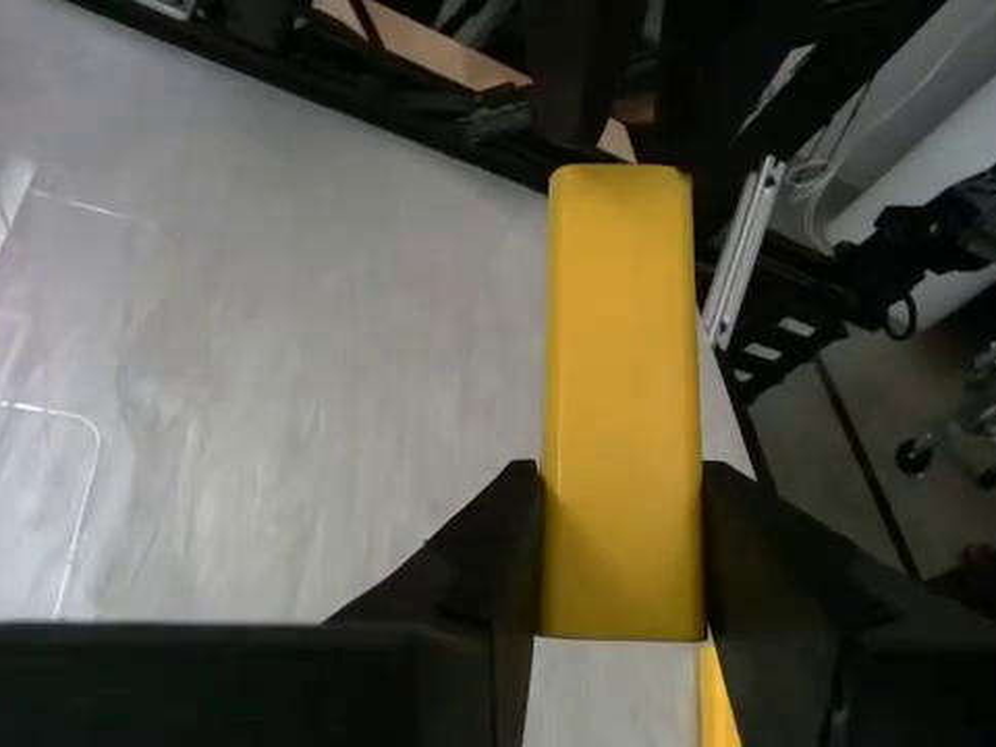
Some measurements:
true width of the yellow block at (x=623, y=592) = 2.3 cm.
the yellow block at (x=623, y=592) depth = 9.4 cm.
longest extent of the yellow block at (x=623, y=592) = 7.6 cm.
